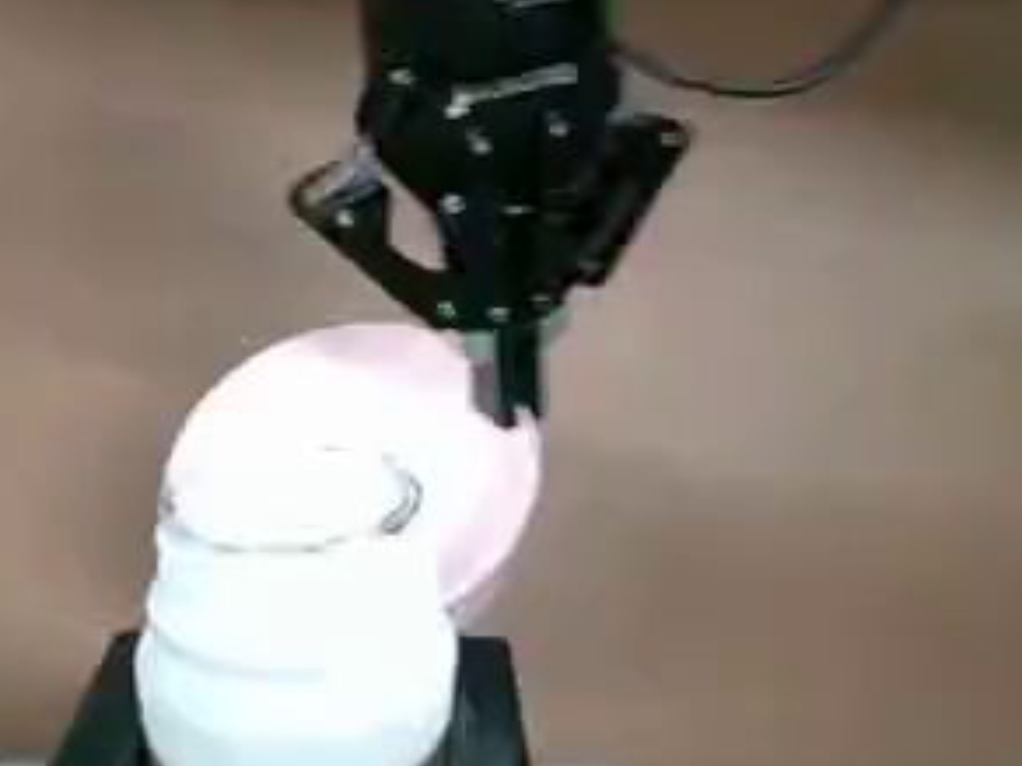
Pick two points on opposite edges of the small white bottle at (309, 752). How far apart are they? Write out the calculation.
Actual span ≈ 2.7 cm
Endpoints: (152, 752), (442, 752)
Apparent span = 442 − 152 = 290 px
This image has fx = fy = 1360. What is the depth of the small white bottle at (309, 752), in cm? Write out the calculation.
Depth = focal length × actual span ÷ apparent span = 1360 × 2.7 ÷ 290 = 12.7 cm
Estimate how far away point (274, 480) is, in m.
0.134
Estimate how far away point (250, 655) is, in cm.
12.1
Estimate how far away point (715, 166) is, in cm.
75.4
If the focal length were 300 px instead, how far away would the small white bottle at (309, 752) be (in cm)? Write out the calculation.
Depth = focal length × actual span ÷ apparent span = 300 × 2.7 ÷ 290 = 2.8 cm
